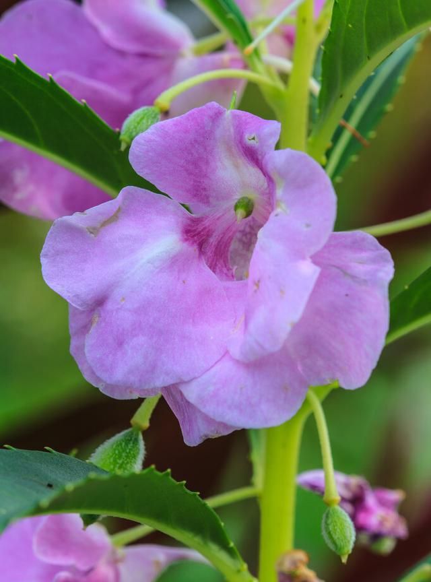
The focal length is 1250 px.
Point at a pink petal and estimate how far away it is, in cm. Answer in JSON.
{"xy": [139, 290], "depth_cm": 15.1}
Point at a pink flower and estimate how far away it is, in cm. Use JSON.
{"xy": [219, 278], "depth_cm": 16.0}
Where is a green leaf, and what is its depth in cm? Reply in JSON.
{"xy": [369, 108], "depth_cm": 20.0}
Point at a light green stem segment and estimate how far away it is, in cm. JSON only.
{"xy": [211, 502], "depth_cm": 18.7}
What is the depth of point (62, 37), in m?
0.198
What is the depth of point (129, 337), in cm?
14.9
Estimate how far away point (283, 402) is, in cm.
14.4
